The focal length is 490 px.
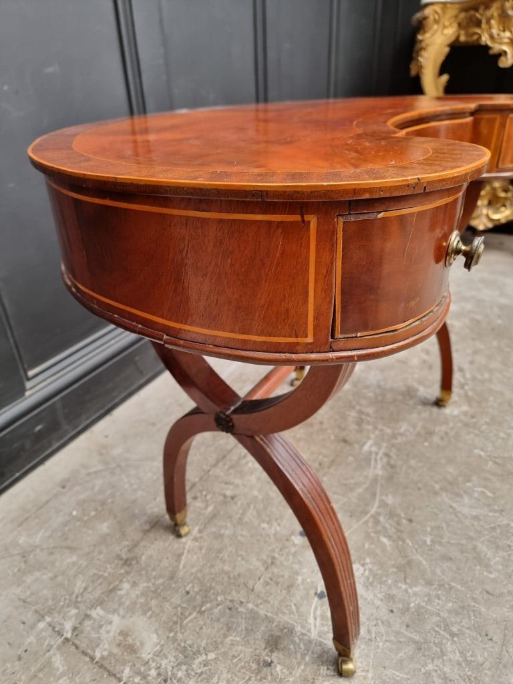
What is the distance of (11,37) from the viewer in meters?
1.35

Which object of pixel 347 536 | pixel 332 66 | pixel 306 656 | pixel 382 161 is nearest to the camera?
pixel 382 161

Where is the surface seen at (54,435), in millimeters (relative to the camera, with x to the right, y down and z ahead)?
(-685, 318, 1660)

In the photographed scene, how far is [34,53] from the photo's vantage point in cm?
141

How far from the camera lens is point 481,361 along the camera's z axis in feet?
6.86

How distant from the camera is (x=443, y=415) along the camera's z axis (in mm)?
1785

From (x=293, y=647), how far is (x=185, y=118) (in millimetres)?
1328

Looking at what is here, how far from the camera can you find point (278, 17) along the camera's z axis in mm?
2477

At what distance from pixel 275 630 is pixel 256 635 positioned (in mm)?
45

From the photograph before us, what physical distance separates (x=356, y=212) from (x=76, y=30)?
140 cm

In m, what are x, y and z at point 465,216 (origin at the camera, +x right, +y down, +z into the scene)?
(0.66, -0.39, 1.54)

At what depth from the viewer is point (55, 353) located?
1679mm

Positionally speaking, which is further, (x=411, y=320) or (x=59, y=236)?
(x=59, y=236)

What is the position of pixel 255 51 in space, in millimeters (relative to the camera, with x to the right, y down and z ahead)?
(-5, -1398, 2354)

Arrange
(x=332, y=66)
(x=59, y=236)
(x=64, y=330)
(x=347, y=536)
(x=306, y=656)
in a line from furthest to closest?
(x=332, y=66) > (x=64, y=330) > (x=347, y=536) > (x=306, y=656) > (x=59, y=236)

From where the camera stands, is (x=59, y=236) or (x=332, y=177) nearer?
(x=332, y=177)

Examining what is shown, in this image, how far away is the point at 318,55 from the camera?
2.91 m

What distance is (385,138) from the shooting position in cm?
86

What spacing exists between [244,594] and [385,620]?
332 millimetres

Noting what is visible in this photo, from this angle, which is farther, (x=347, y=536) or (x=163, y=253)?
(x=347, y=536)

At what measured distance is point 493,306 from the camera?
2.57 meters

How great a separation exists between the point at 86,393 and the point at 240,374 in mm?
621

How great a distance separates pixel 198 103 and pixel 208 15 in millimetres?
346
